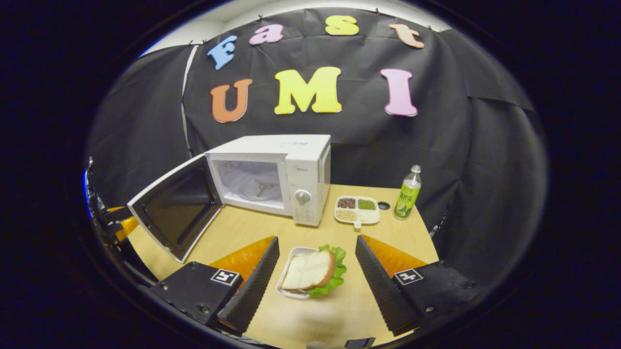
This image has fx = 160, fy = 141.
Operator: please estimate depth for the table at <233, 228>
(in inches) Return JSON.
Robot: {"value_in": 17.4}
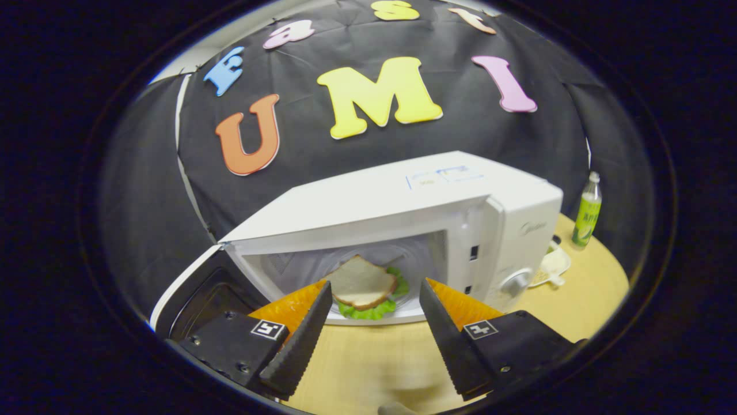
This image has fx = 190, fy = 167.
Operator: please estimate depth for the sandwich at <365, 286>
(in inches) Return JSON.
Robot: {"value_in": 11.2}
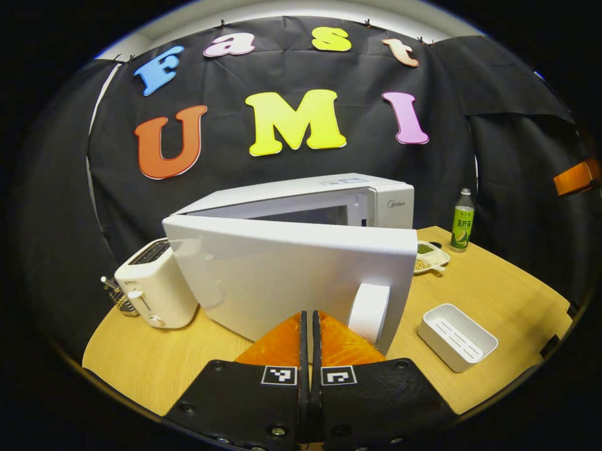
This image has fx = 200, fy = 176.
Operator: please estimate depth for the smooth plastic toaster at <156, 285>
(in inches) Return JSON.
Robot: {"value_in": 10.4}
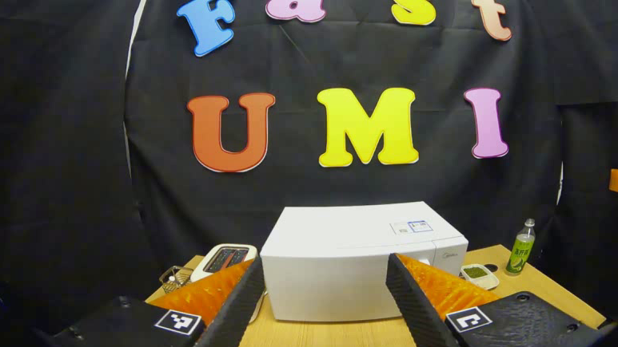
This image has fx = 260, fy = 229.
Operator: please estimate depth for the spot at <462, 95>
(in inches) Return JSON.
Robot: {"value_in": 29.3}
